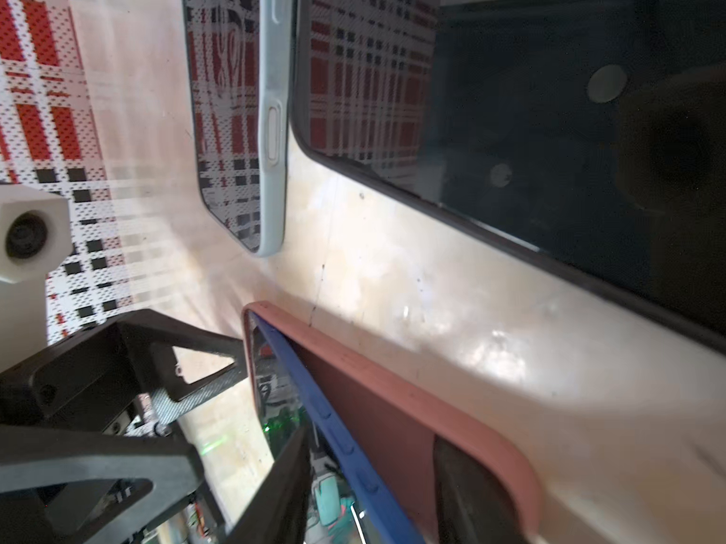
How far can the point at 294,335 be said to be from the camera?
132mm

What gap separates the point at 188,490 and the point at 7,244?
11.4 cm

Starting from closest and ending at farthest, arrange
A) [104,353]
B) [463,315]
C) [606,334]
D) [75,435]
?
[606,334], [463,315], [75,435], [104,353]

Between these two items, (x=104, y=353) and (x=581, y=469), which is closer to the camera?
(x=581, y=469)

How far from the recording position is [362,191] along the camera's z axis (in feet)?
0.332

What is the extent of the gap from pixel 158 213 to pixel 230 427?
0.639 feet

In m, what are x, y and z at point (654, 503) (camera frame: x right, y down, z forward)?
(0.058, 0.043, 0.063)

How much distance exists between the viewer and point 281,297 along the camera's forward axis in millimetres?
157

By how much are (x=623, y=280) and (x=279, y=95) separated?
11.2 cm

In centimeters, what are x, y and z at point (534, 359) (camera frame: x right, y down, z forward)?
(4.0, 1.9, 7.4)

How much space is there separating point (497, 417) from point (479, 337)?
0.021 m

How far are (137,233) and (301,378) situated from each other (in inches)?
15.21

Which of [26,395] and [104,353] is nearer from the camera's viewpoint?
[26,395]

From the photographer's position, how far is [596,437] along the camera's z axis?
68 millimetres

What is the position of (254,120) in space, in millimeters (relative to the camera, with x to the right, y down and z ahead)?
(-40, -53, 117)

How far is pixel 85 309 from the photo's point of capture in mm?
565

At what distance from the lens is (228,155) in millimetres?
141

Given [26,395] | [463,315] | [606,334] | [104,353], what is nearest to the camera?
[606,334]

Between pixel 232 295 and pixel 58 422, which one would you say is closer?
pixel 58 422

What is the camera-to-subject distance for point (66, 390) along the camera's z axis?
0.151 m

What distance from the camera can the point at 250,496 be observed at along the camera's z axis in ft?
0.928

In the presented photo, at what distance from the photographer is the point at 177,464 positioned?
0.380 feet
